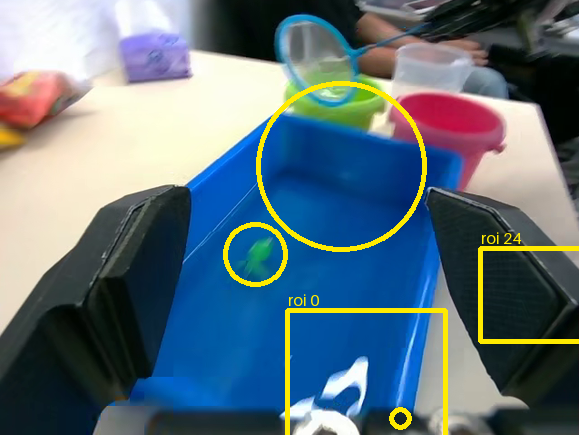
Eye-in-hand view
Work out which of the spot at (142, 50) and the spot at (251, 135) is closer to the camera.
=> The spot at (251, 135).
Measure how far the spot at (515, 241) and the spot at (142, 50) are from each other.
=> ~27.8 inches.
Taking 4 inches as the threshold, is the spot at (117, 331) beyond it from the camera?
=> No.
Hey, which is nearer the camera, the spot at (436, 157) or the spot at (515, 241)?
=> The spot at (515, 241).
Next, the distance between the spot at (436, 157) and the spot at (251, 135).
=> ~7.1 inches.
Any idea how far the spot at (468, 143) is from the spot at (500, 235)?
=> ~12.2 inches.
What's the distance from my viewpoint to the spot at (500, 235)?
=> ~2.7 inches.
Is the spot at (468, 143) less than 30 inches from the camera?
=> Yes.
